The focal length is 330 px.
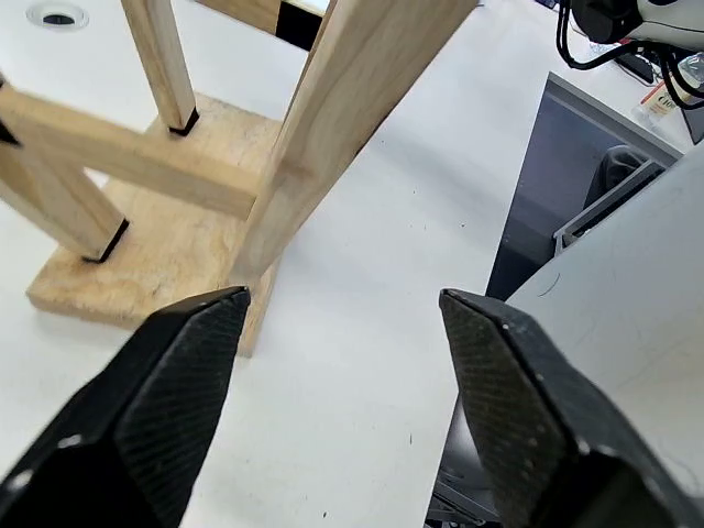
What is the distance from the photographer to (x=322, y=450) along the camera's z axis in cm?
20.7

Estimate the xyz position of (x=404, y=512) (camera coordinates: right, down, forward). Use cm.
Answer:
(3.2, 14.0, 20.2)

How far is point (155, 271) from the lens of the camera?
0.20m

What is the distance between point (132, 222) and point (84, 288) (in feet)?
0.16

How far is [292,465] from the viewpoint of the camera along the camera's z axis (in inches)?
7.79

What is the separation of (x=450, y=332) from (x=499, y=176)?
0.41 meters

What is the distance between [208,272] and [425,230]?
8.54 inches

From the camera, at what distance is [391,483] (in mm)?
207

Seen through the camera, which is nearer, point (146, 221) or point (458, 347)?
point (458, 347)

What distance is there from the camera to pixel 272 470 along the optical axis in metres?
0.19

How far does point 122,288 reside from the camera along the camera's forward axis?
0.19m

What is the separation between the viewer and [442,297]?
0.10 m

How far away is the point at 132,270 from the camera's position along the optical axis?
0.655 ft

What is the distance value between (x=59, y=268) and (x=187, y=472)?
0.18m

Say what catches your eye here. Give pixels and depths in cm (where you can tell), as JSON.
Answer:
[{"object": "seat board", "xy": [144, 264], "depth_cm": 20.3}, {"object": "leg", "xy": [329, 120]}]

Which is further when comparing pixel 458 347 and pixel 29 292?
pixel 29 292

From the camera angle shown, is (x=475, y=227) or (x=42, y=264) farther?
(x=475, y=227)

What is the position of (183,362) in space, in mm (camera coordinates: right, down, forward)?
(-33, 16, 66)
